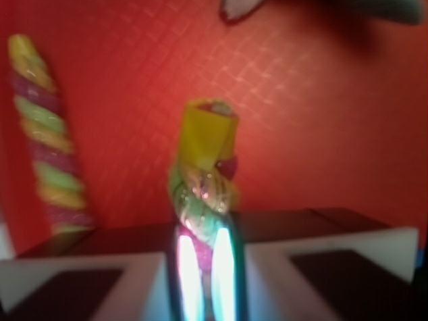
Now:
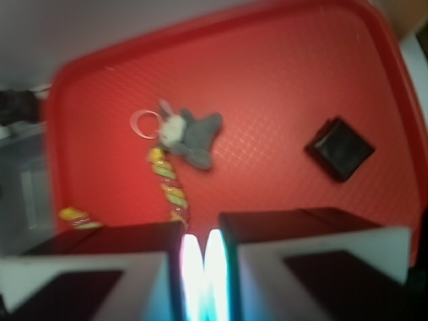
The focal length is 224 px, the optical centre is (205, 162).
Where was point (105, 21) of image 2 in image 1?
out of view
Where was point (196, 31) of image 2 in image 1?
out of view
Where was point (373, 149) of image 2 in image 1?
out of view
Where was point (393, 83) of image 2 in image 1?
out of view
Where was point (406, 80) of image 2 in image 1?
out of view
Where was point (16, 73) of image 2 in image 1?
out of view
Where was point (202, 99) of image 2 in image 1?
out of view
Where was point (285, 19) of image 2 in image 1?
out of view
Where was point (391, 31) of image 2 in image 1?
out of view
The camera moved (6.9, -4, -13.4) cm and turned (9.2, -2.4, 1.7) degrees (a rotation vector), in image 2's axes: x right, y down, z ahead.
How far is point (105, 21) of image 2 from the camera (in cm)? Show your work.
Same point in image 1: out of view, so can't triangulate
Depth ~ 23.6 cm
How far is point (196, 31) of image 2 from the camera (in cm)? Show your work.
Same point in image 1: out of view, so can't triangulate
Depth ~ 25.0 cm
